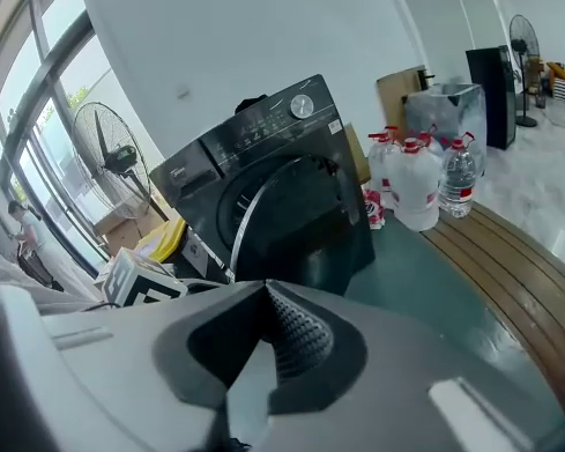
### Please report the distance between the lens and point (198, 59). Answer in inches.
Around 29.7 inches

### Please report the distance between the lens and point (310, 66). Answer in inches.
Around 35.6 inches

### Please report the distance between the lens and point (322, 123). Answer in inches.
Around 17.5 inches

### Please report the distance between the lens and point (347, 61). Answer in inches.
Around 35.7 inches

### Please report the distance between the lens and point (250, 89). Answer in inches.
Around 37.0 inches

### Please report the distance between the lens and point (344, 145). Answer in inches.
Around 19.4 inches

